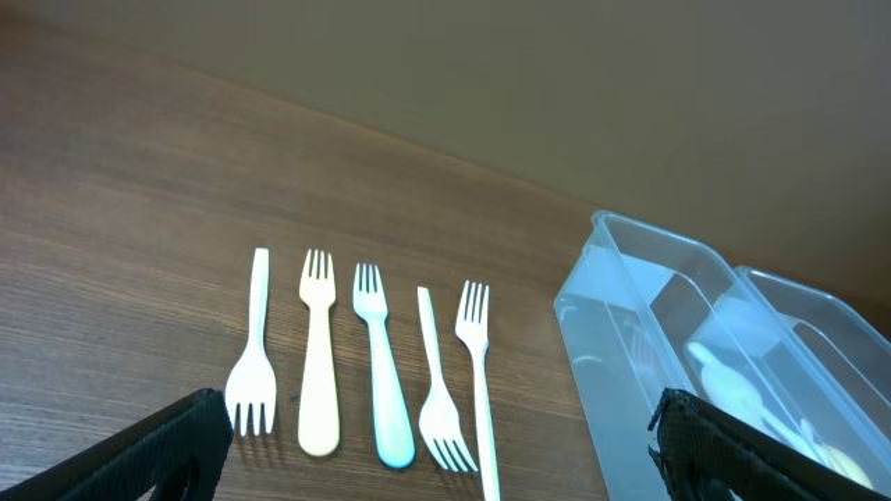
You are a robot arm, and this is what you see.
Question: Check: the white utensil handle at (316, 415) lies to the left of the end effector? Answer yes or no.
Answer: Yes

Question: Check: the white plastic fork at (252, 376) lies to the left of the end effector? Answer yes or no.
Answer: Yes

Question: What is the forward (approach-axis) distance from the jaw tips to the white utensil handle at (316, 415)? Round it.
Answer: 12 cm

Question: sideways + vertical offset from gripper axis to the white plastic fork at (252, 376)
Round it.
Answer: 11 cm left; 11 cm down

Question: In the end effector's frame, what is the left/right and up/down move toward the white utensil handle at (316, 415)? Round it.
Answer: 7 cm left; 13 cm down

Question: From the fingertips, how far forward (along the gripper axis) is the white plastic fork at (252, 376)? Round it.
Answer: 13 cm

